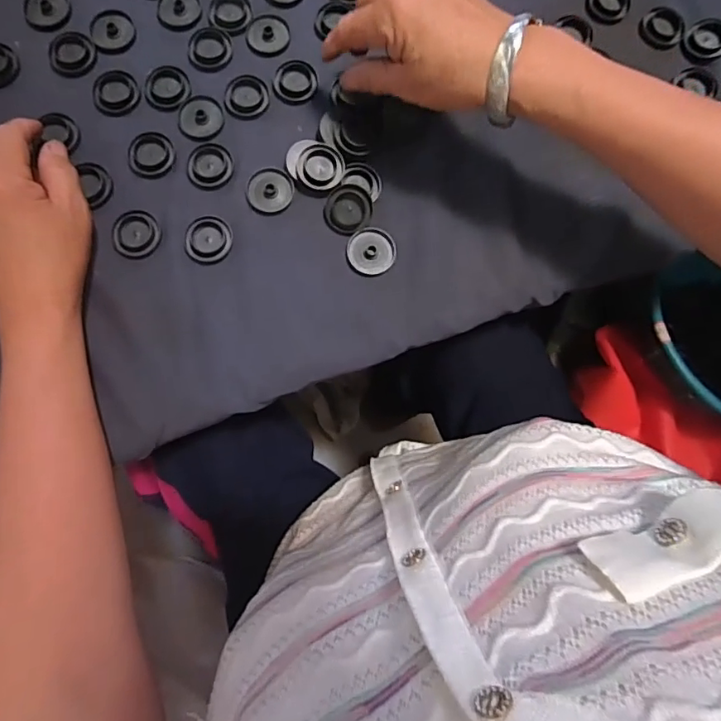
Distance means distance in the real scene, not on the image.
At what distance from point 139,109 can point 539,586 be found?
387mm

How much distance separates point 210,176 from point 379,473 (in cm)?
24.7

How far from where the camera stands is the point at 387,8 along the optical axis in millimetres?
283

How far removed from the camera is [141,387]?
353 mm

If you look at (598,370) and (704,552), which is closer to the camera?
(704,552)

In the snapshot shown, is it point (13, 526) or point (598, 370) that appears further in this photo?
point (598, 370)

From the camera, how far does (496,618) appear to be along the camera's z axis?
216 mm

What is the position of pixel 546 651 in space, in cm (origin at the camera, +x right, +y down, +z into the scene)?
(6.2, 9.7, 19.4)

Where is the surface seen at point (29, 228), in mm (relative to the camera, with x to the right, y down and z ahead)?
(-201, -81, 307)

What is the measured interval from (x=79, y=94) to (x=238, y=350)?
22.2 cm

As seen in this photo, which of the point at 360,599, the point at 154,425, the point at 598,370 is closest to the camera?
the point at 360,599

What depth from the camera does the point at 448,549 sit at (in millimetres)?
264

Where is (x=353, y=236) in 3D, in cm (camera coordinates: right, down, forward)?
(-0.6, -9.0, 37.3)

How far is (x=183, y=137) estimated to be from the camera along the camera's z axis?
370 mm

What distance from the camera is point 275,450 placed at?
1.474 ft

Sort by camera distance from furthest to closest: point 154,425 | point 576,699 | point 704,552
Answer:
point 154,425 → point 704,552 → point 576,699

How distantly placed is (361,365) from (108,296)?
0.18 m

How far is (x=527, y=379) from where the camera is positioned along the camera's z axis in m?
0.44

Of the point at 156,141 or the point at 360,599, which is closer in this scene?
the point at 360,599

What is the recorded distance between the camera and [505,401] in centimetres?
43.8

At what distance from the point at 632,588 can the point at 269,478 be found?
0.976 feet

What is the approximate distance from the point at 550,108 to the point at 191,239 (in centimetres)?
24.2

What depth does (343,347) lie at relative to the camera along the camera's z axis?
1.225 feet
